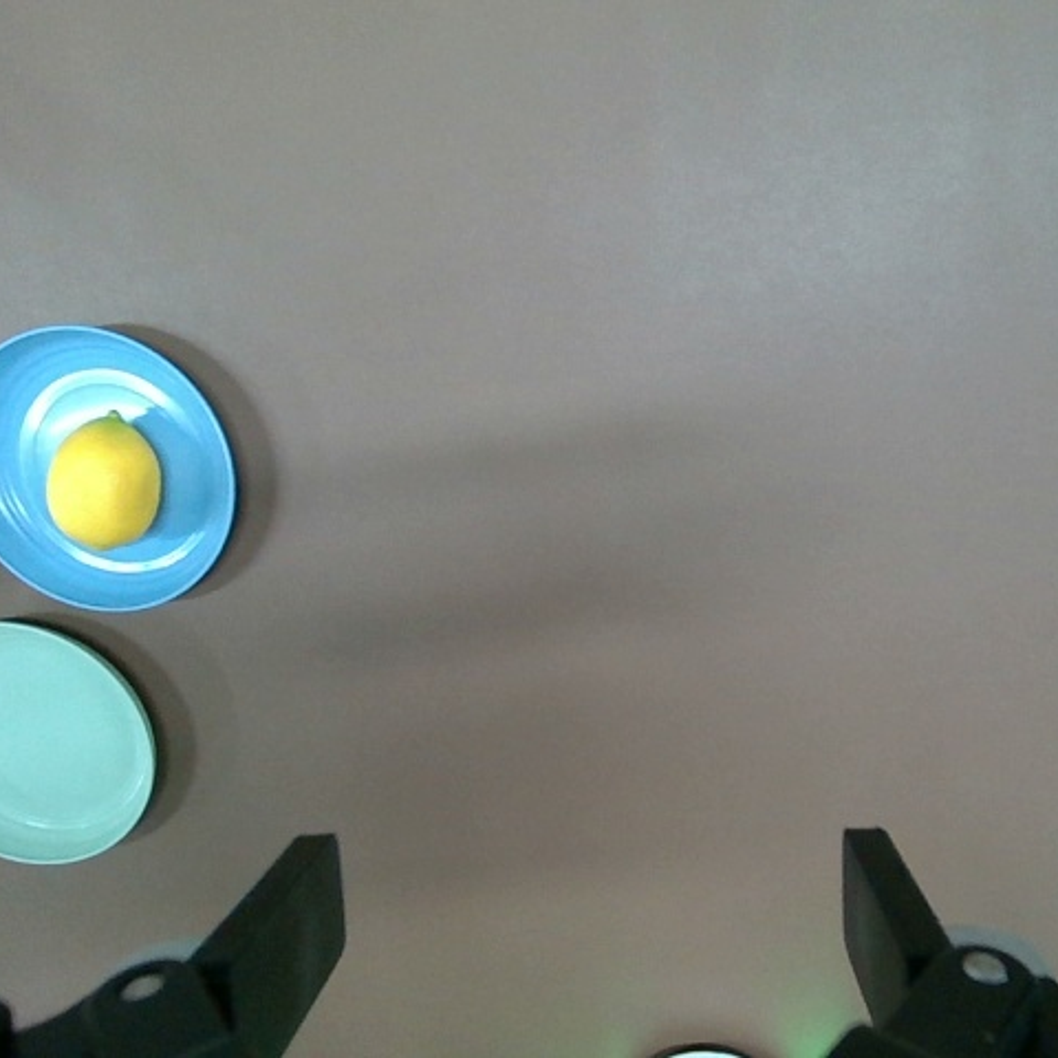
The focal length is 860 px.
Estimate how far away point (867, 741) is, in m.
0.620
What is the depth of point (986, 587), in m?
0.587
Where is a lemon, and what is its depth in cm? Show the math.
Position in the image: (106, 483)
Edges: (60, 530), (149, 441)
Apparent size = sqrt((149 - 60)**2 + (530 - 441)**2) = 126 px
Real size ~ 8.0 cm
Depth = focal length * real size / apparent size = 860 * 8.0 / 126 = 54.6 cm
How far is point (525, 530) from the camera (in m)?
0.597
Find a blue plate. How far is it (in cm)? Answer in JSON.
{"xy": [7, 422], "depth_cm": 58.4}
